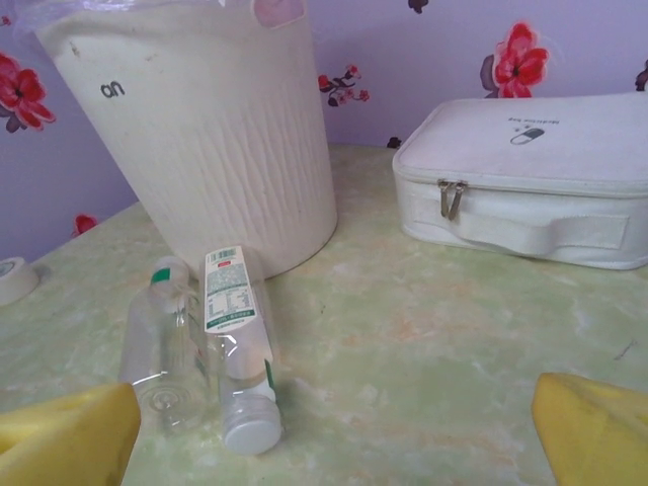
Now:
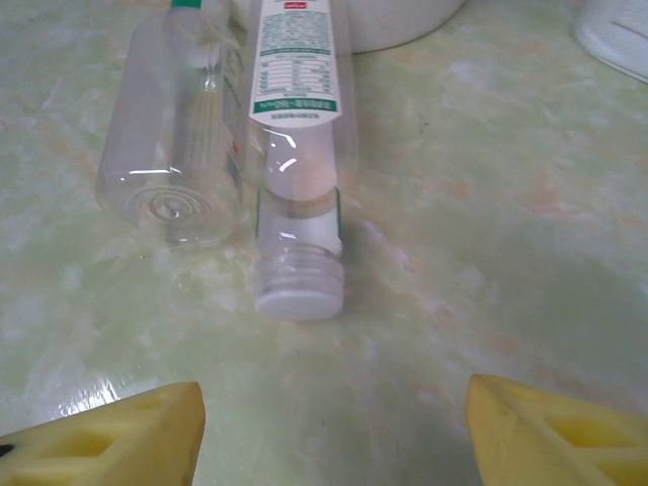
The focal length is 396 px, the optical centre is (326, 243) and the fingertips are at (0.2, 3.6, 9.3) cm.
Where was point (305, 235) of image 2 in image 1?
[250, 391]
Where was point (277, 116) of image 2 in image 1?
[221, 327]
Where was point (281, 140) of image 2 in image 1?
[226, 339]
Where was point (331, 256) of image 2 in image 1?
[269, 400]
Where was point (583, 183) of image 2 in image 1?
[426, 313]
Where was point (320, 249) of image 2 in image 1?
[260, 396]
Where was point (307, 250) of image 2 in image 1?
[251, 397]
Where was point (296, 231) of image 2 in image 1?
[243, 390]
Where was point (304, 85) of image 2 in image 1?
[234, 305]
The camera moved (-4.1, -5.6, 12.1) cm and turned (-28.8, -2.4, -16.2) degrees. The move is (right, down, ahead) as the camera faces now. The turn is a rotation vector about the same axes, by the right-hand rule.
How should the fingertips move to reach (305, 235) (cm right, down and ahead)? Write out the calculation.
Match in image 1: (250, 391)
Lens distortion: small
Without the rotation = (250, 391) rotated by (28.8, 2.4, 16.2) degrees = (261, 164)
Shift in y = 164 - 235 = -71 px
Pixels from centre = 164 - 243 = -79 px
Depth = (focal length · move down - pixels from centre · move ahead) / shift = (396 · (-5.6) - (-79) · 12.1) / (-71) = (-2217.6 - (-955.9)) / (-71) = -1261.7 / (-71) = 17.8 cm
Right of the camera = (x - centre x) · depth / focal length = (305 - 326) · 17.8 / 396 = -0.9 cm
Down from the camera = (y - centre y) · depth / focal length = (235 - 243) · 17.8 / 396 = -0.4 cm
Offset = (right, down, depth) - fingertips = (-0.9, -0.4, 17.8) - (0.2, 3.6, 9.3) = (-1.1, -4.0, 8.5) cm
Between the fingers? no
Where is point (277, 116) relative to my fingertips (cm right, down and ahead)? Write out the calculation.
Match in image 1: (221, 327)
Lens distortion: small
Without the rotation = (221, 327) rotated by (28.8, 2.4, 16.2) degrees = (244, 94)
Shift in x = 244 - 277 = -33 px
Pixels from centre = 244 - 326 = -82 px
Depth = (focal length · move right - pixels from centre · move ahead) / shift = (396 · (-4.1) - (-82) · 12.1) / (-33) = (-1623.6 - (-992.2)) / (-33) = -631.4 / (-33) = 19.1 cm
Right of the camera = (x - centre x) · depth / focal length = (277 - 326) · 19.1 / 396 = -2.4 cm
Down from the camera = (y - centre y) · depth / focal length = (116 - 243) · 19.1 / 396 = -6.1 cm
Offset = (right, down, depth) - fingertips = (-2.4, -6.1, 19.1) - (0.2, 3.6, 9.3) = (-2.6, -9.7, 9.8) cm
Between the fingers? no
